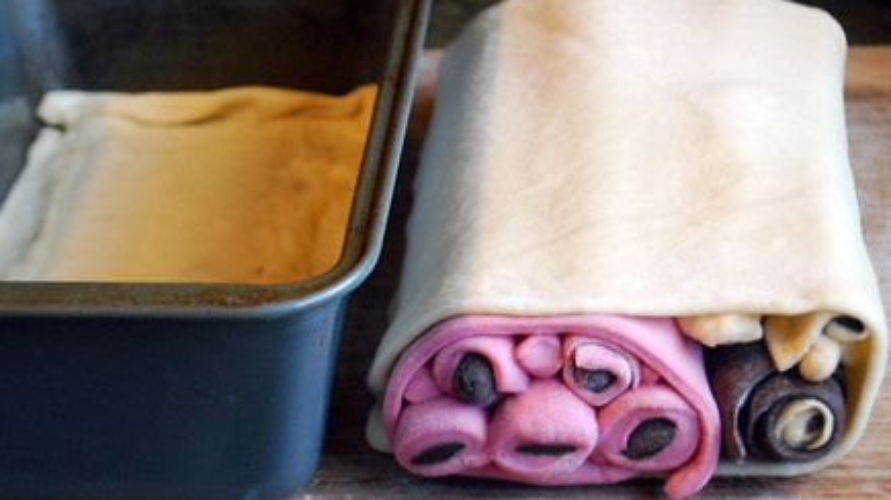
whether the pink dough swirl is farther from the viewer than the point at 306,257
Answer: No
whether the point at 236,99 is farther from the viewer than the rolled dough log
Answer: Yes
From the rolled dough log seen at 644,173, how far is the pink dough swirl seen at 556,402? A rough figure will do. Don't use digits.
Answer: Six centimetres
At what distance from the camera does the point at 683,107 appear? A rough figure will do. Don't use digits.
Answer: Forty-three centimetres
Let me know whether the point at 687,126 is farther from the camera than 20 centimetres.
Answer: Yes
Distance of the point at 306,257 relative to the point at 683,107? A rough figure will do. Don't use digits.
Answer: Eleven centimetres
